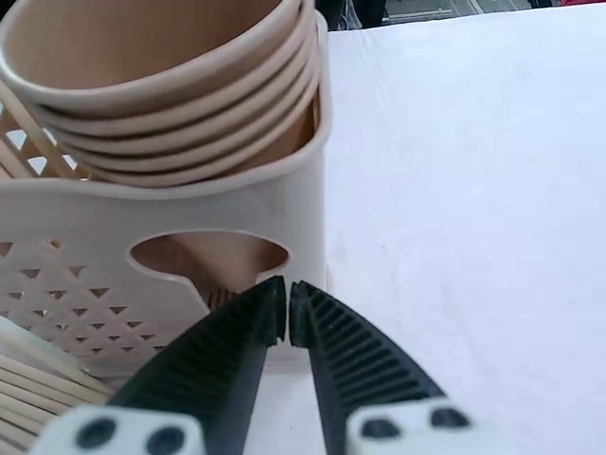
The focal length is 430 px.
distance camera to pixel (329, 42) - 39cm
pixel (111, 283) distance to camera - 15cm
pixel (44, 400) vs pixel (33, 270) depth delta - 9cm
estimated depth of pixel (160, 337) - 19cm
